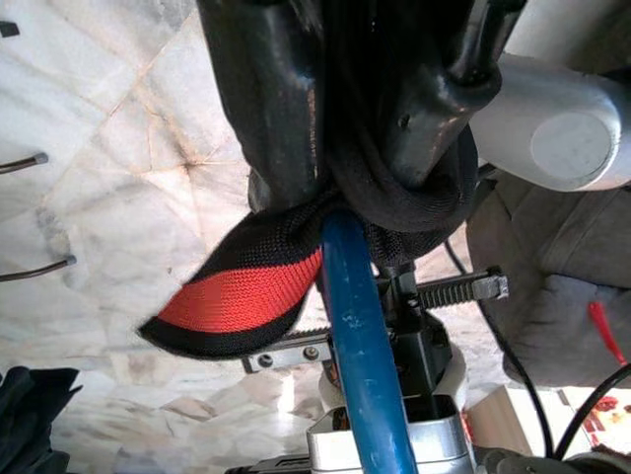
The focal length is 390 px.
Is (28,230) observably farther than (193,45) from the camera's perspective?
Yes

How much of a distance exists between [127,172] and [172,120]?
0.21 meters

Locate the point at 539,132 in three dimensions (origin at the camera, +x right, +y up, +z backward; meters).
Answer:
(0.172, 0.085, -0.300)

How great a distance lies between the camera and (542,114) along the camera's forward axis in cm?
29.4

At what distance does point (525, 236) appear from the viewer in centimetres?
83.3

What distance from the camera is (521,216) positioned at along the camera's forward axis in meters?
0.85

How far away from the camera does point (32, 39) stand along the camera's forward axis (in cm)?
81.4

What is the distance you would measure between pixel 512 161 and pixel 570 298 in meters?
0.57

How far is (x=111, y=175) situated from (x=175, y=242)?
0.28 meters

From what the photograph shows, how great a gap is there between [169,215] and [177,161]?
0.20m

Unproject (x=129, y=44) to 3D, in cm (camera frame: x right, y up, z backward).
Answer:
(-39.7, 42.3, -82.8)

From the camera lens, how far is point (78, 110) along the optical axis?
92.2 centimetres

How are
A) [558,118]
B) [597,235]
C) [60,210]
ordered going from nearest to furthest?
[558,118] < [597,235] < [60,210]

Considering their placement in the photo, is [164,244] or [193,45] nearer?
[193,45]

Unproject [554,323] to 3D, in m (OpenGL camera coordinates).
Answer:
(0.471, -0.157, -0.771)

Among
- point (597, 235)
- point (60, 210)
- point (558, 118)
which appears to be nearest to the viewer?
point (558, 118)

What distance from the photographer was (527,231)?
2.711 feet

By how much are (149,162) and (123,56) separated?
0.27 meters

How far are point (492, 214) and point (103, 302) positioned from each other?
134.3 cm

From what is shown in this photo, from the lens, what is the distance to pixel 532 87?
30.0 centimetres

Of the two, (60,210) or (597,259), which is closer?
(597,259)

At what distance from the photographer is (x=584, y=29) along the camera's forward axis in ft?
2.91

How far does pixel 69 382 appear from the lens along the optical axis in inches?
34.60
